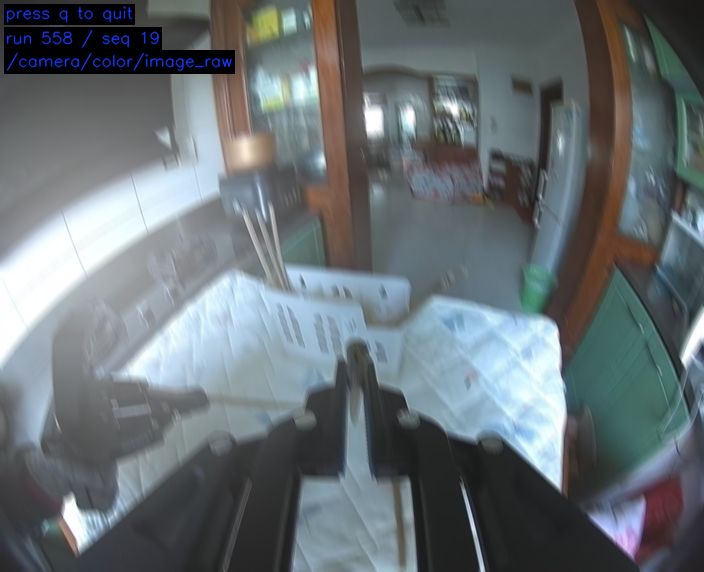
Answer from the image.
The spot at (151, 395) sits 0.2 metres from the camera.
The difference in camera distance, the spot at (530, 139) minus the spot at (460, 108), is -0.6 metres.
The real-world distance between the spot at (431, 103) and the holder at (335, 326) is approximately 5.0 metres.
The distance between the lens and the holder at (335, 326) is 0.4 metres.
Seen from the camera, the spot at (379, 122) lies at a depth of 4.2 metres.
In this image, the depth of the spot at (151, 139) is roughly 0.7 metres.
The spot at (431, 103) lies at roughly 3.6 metres from the camera.
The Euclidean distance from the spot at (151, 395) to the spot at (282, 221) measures 0.9 metres.
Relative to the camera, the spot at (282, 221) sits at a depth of 1.0 metres.
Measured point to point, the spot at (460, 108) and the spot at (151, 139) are 4.6 metres apart.
